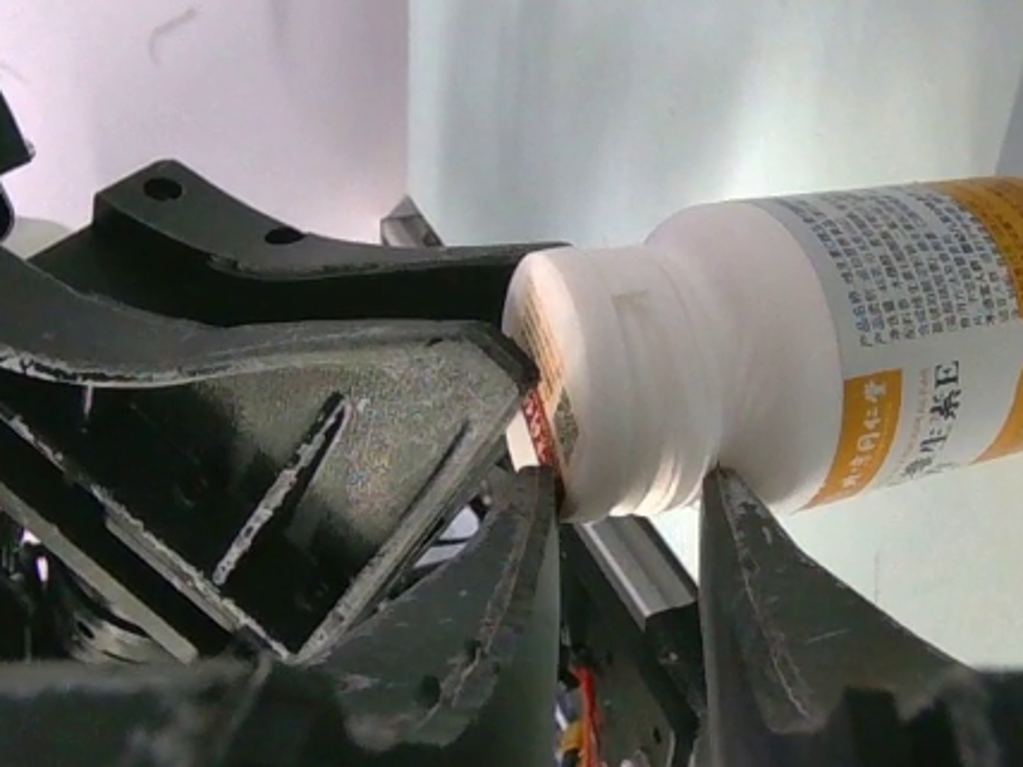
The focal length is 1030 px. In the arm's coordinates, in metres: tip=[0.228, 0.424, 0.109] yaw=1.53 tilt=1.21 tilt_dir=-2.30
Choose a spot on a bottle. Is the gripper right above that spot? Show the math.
Bottle: pixel (840, 342)
Where the gripper would land: (638, 490)
Offset right in the picture ≈ 0.011 m
Offset up in the picture ≈ 0.021 m
Picture right, in the arm's axes = (cos(yaw), sin(yaw)) = (cos(1.53), sin(1.53)) = (0.041, 0.999)
Picture up, in the arm's axes = (-sin(yaw), cos(yaw)) = (-0.999, 0.041)
Move = offset right × picture right + offset up × picture up = 0.011 × (0.041, 0.999) + 0.021 × (-0.999, 0.041) = (-0.021, 0.012) m
Target = tip + move = (0.228, 0.424) + (-0.021, 0.012) = (0.207, 0.436) m
Length of the move = √((-0.021)² + 0.012²) = 0.024 m
Lined up (within 0.02 m)? 0.024 ≥ 0.02, so no
